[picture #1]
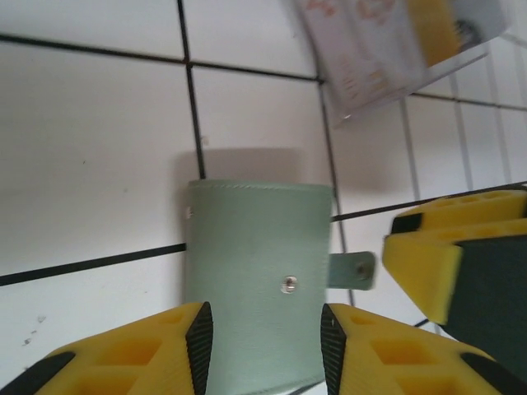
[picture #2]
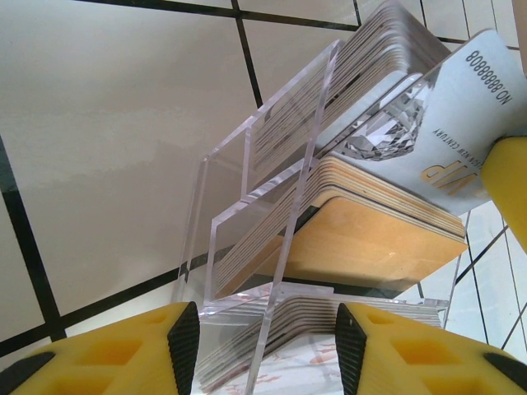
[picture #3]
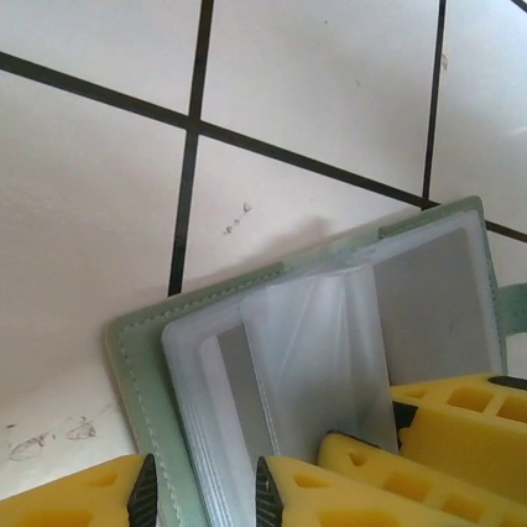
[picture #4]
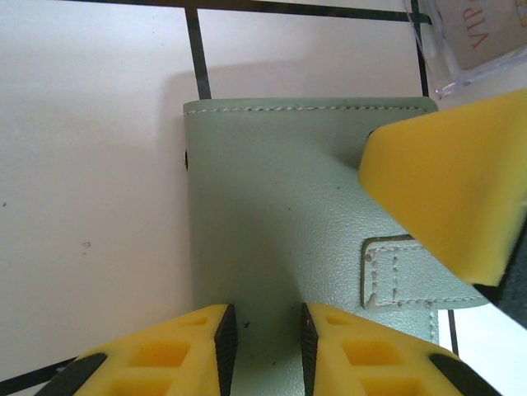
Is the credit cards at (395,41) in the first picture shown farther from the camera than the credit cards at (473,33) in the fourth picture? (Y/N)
Y

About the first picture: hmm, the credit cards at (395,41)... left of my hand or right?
right

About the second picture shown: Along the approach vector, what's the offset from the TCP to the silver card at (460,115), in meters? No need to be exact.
approximately 0.02 m

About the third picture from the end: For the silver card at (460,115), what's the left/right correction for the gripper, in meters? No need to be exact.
right 0.05 m

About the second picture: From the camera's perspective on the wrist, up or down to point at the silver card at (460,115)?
up

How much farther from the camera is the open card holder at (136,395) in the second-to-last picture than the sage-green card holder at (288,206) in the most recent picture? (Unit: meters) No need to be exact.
0.03 m

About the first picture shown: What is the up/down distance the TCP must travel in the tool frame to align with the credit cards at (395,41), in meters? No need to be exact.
up 0.07 m

